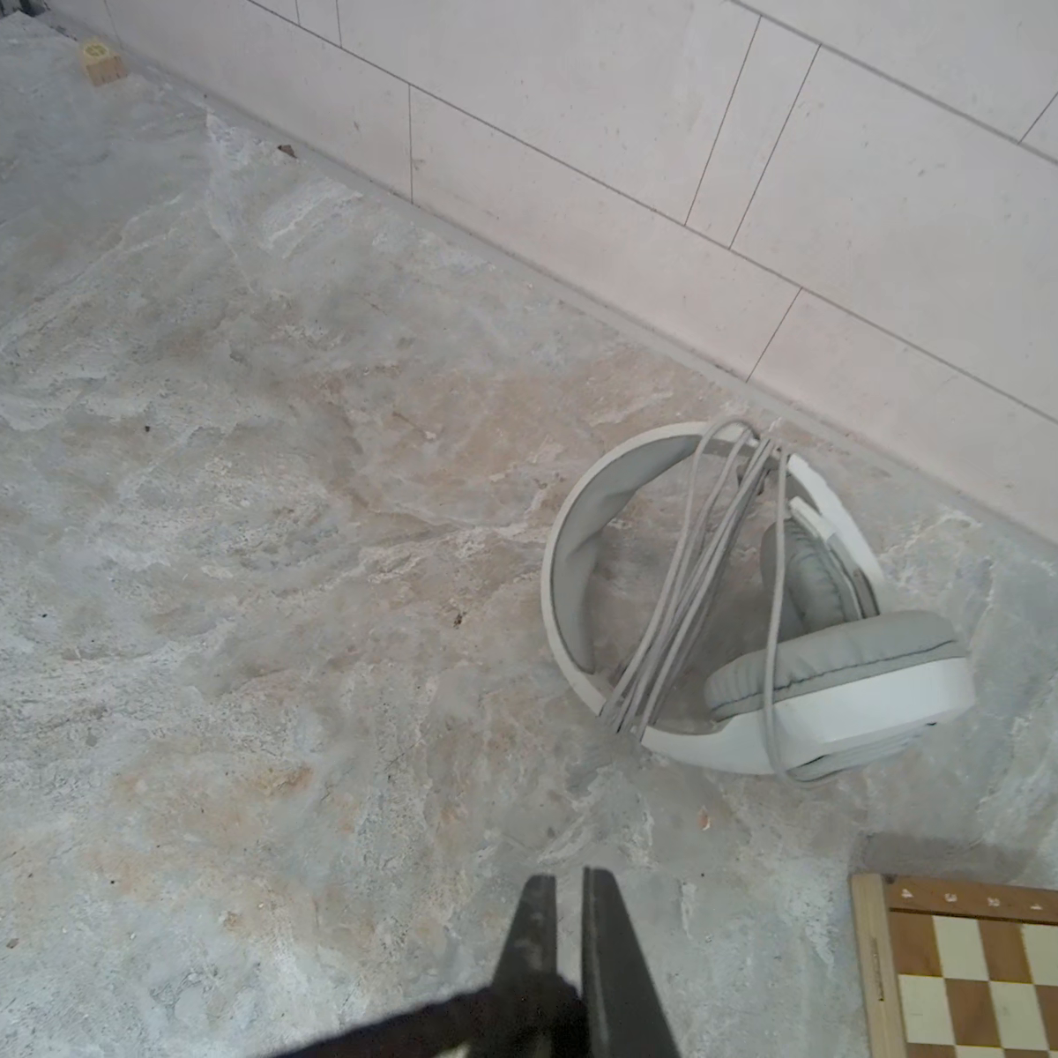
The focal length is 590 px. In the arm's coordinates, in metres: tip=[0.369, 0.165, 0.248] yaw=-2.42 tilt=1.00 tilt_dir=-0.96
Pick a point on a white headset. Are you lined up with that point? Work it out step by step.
White headset: pixel (872, 674)
Going straight down, the gripper lands at: (477, 929)
Error right in the picture ≈ 0.148 m
Error up in the picture ≈ 0.083 m
Picture right, in the arm's axes = (cos(yaw), sin(yaw)) = (cos(-2.42), sin(-2.42)) = (-0.751, -0.661)
Picture up, in the arm's axes = (-sin(yaw), cos(yaw)) = (0.661, -0.751)
Move = error right * picture right + error up * picture up = 0.148 * (-0.751, -0.661) + 0.083 * (0.661, -0.751) = (-0.056, -0.160) m
New position = tip + move = (0.369, 0.165) + (-0.056, -0.160) = (0.313, 0.005) m
Length of the move = sqrt((-0.056)^2 + (-0.160)^2) = 0.170 m
Lined up (within 0.02 m)? 0.170 >= 0.02, so no
